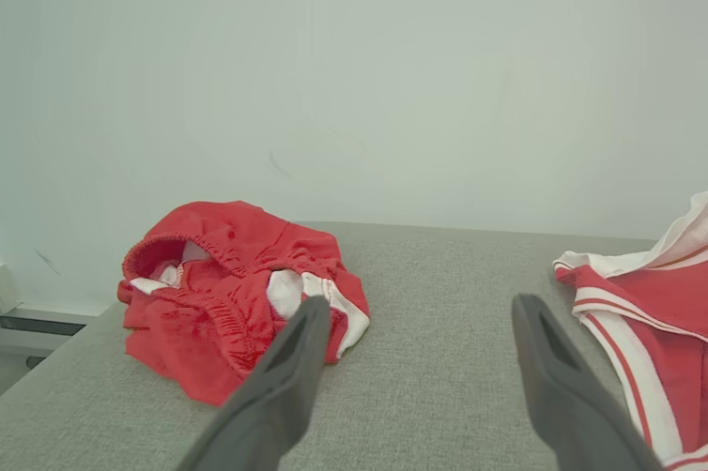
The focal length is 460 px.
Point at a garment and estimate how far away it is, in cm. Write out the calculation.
Position in the image: (223, 268)
Opposite edges: (132, 331), (339, 253)
Size in pixels = √((339 − 132)² + (331 − 253)²) = 221 px
Real size ≈ 15.5 cm
Distance from the camera = focal length × real size / size in pixels = 460 × 15.5 / 221 = 32.3 cm
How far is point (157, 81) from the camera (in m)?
0.62
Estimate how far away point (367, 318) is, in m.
0.31
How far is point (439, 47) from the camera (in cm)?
55.8
